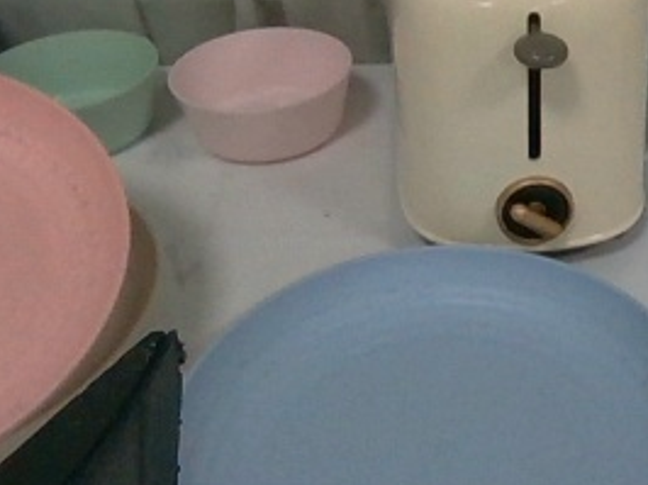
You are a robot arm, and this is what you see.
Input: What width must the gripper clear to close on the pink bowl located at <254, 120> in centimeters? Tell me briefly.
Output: About 11.2 cm.
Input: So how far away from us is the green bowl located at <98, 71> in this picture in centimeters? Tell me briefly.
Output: Estimated at 68.5 cm.
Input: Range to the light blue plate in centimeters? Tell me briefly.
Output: Approximately 41.1 cm.
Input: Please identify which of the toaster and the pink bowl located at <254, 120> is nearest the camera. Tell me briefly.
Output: Closer: the toaster
